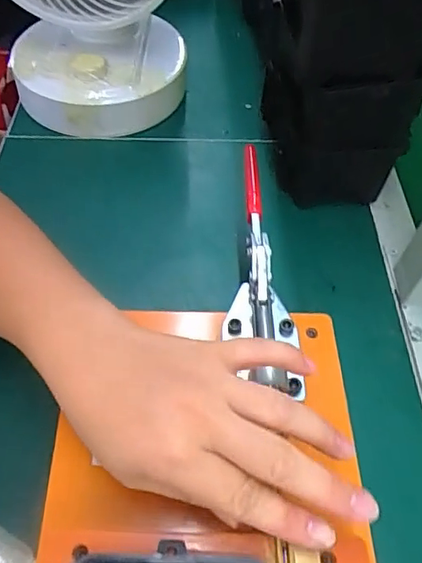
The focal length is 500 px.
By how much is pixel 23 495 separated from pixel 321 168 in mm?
359

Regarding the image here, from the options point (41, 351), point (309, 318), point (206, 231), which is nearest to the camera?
point (41, 351)

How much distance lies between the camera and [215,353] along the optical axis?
27.2cm

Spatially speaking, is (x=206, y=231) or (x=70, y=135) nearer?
(x=206, y=231)

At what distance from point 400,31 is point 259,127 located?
0.738ft

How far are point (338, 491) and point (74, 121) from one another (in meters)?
0.448

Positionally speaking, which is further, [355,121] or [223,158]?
[223,158]

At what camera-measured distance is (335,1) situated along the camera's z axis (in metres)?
0.330

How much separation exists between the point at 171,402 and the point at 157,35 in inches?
19.17

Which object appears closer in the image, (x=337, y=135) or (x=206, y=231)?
(x=337, y=135)

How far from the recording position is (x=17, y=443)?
0.376 metres

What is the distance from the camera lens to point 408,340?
437mm

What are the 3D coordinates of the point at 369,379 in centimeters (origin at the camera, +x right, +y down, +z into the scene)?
(13.3, 8.0, 44.8)

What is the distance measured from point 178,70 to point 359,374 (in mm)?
369

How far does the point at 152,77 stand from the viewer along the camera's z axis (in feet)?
1.775

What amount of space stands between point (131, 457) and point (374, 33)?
34.8cm

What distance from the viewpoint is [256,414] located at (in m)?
0.250

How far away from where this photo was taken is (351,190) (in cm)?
49.3

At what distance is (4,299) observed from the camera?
29.2 centimetres

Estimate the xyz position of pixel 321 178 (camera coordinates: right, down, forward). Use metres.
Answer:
(0.104, -0.100, 0.477)

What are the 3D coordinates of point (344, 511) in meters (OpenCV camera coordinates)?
(0.059, 0.101, 0.243)

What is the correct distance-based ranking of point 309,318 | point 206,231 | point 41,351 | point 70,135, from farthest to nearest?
point 70,135 → point 206,231 → point 309,318 → point 41,351

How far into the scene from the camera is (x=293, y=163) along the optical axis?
0.460 metres
